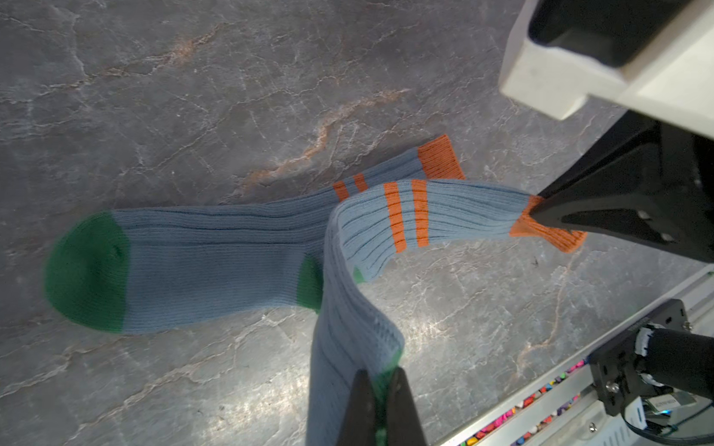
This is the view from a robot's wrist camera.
From the spot at (x=584, y=409) to the held blue-grey sock seen at (x=459, y=209) it is 31.0 cm.
From the spot at (x=696, y=332) to the spot at (x=282, y=389) it is 58.1 cm.
From the spot at (x=663, y=361) to the spot at (x=417, y=77) it is 39.5 cm.
From the spot at (x=560, y=219) to the spot at (x=340, y=167) it is 16.3 cm.
For the held blue-grey sock seen at (x=459, y=209) versus the spot at (x=340, y=167), the deeper object is the spot at (x=340, y=167).
